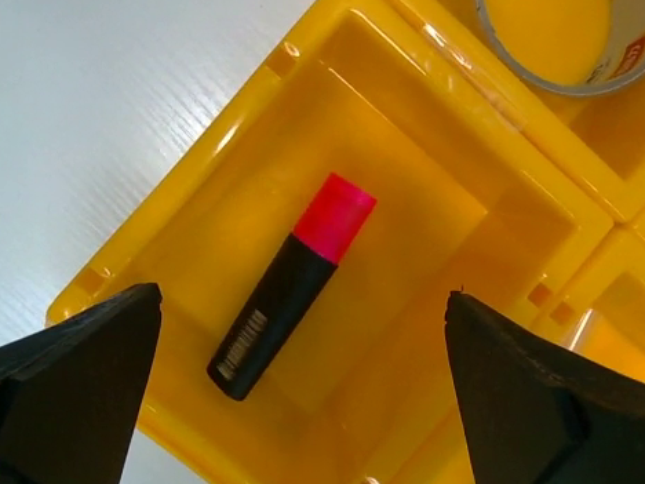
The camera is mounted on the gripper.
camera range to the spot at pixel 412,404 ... 17.9 cm
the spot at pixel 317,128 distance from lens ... 23.9 cm
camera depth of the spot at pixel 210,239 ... 24.1 cm
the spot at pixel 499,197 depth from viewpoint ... 21.5 cm
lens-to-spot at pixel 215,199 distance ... 23.8 cm
